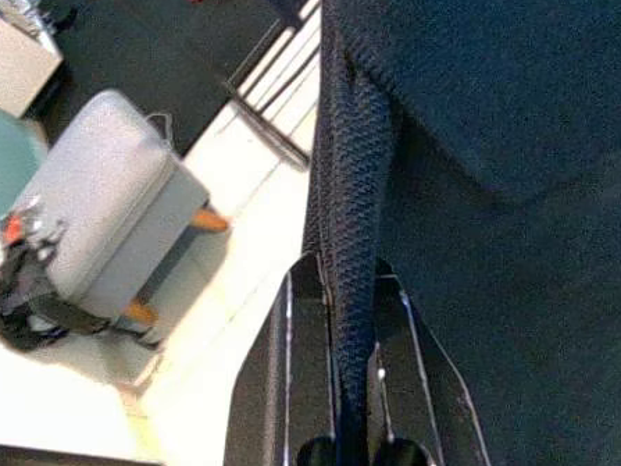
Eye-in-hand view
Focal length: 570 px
In this picture, how far from the camera is the point at (585, 0)?
=> 3.6 inches
Give the 3D distance separating the point at (585, 0) and the point at (235, 217).
=> 50.7 inches
dist the point at (28, 280) to the point at (609, 42)?
=> 48.3 inches
